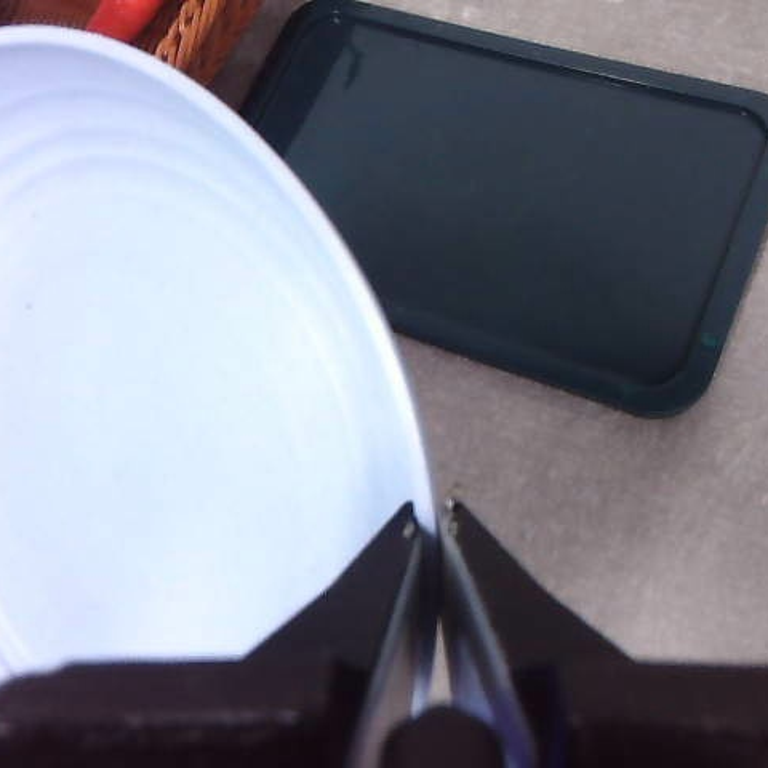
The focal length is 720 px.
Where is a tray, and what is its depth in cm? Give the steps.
Pixel: (532, 200)
Endpoints: (245, 97), (751, 272)
Apparent size = sqrt((751 - 245)**2 + (272 - 97)**2) = 535 px
True size ~ 27.6 cm
Distance = focal length * true size / apparent size = 720 * 27.6 / 535 = 37.1 cm
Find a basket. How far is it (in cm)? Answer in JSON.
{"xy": [212, 32], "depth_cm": 34.9}
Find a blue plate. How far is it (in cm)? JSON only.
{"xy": [116, 384], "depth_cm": 17.1}
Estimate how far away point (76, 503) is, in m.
0.18
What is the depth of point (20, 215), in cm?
16.7
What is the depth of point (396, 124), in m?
0.37
